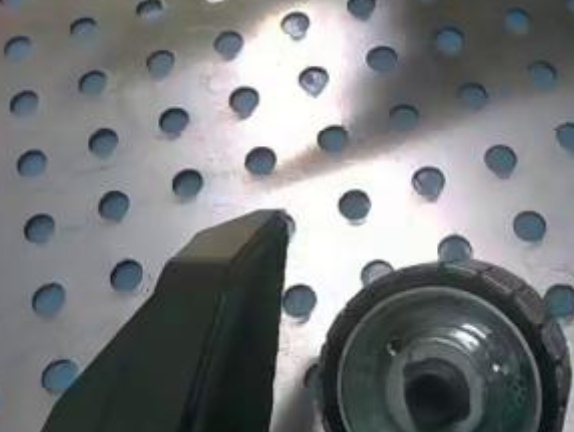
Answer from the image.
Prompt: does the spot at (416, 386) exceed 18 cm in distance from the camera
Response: No.

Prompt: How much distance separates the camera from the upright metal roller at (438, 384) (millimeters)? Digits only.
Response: 106

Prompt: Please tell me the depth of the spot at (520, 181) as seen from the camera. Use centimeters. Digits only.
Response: 14.5

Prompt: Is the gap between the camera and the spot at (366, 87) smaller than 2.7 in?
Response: No.

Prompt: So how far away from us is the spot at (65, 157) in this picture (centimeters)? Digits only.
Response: 16.3

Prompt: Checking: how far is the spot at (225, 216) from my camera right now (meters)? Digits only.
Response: 0.151

